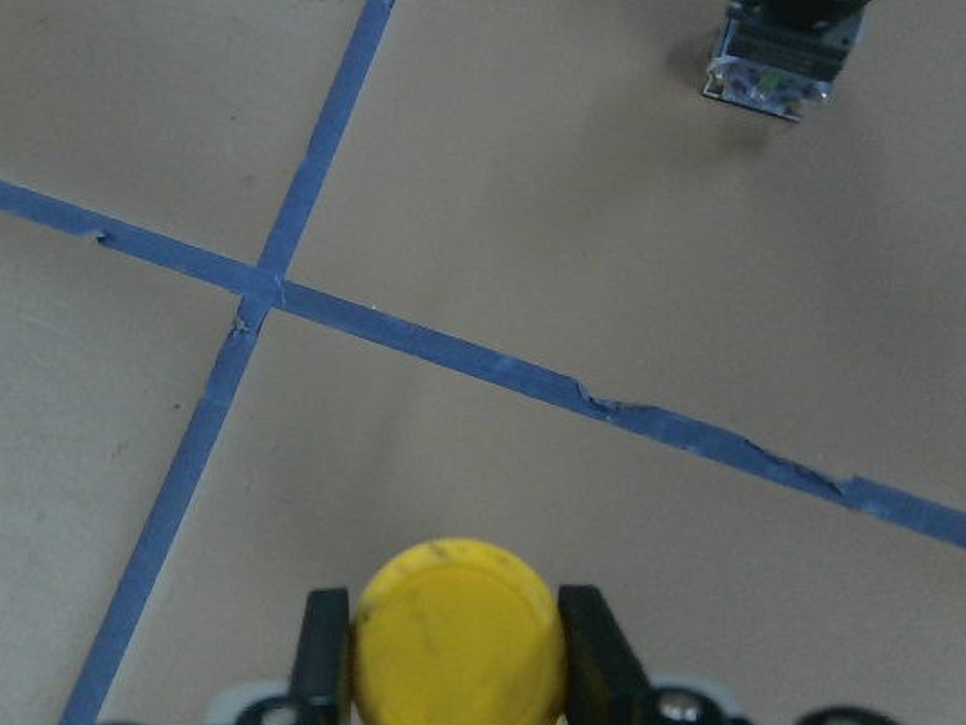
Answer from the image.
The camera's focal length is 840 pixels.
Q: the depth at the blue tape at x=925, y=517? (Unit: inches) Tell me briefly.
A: 9.5 inches or so.
